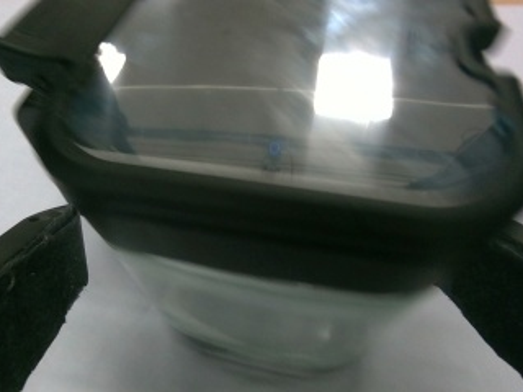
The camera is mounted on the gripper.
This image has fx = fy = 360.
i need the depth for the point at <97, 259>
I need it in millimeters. 134 millimeters
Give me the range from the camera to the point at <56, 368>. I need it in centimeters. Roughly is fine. 11 centimeters
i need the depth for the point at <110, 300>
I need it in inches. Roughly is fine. 5 inches
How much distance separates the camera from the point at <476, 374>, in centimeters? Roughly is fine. 11 centimeters
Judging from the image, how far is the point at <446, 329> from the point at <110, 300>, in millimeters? 115 millimeters
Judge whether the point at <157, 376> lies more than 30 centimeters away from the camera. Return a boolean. false
